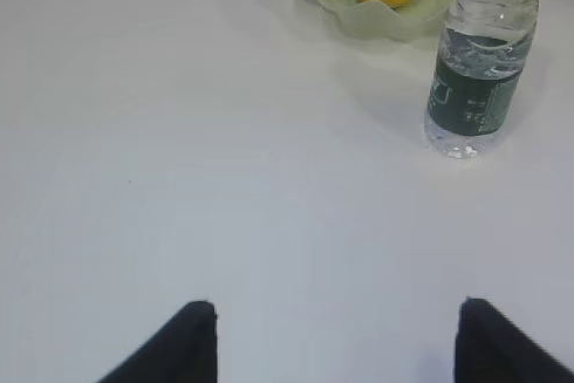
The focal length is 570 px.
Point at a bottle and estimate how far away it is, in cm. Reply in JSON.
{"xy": [491, 20], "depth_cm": 34.9}
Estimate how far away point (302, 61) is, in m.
0.506
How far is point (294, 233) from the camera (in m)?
0.393
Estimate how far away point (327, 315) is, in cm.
35.6
